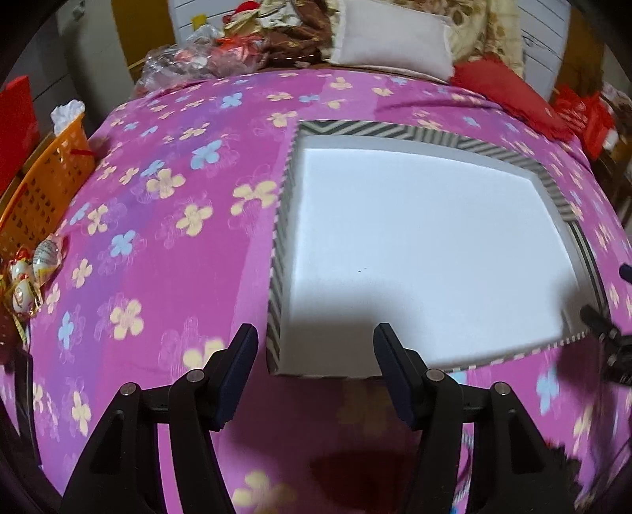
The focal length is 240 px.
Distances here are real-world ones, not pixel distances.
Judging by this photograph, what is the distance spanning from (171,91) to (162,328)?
664 millimetres

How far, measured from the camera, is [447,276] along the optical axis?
0.165m

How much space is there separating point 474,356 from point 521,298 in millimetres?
77

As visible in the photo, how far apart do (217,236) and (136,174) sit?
0.680 ft

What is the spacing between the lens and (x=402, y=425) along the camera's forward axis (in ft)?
0.387

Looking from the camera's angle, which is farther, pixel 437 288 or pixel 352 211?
pixel 352 211

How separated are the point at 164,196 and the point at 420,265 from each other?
26.1 centimetres

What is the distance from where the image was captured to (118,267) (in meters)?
0.180

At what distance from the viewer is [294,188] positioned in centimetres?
19.9

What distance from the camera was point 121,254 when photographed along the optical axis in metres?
0.187

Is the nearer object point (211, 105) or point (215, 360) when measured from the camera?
point (215, 360)

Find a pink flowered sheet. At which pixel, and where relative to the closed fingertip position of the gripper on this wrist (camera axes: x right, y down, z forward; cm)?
[166, 245], offset (-13.6, -5.2, 5.9)

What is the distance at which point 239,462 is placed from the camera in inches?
4.24

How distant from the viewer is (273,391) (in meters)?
0.132

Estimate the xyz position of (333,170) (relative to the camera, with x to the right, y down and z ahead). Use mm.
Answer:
(16, -92, 223)

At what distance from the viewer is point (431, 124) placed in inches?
11.39

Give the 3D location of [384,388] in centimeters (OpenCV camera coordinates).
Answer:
(4.1, 7.5, 13.0)

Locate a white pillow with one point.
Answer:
(395,44)

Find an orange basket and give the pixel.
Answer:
[44, 190]

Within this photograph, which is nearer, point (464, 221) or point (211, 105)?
point (464, 221)
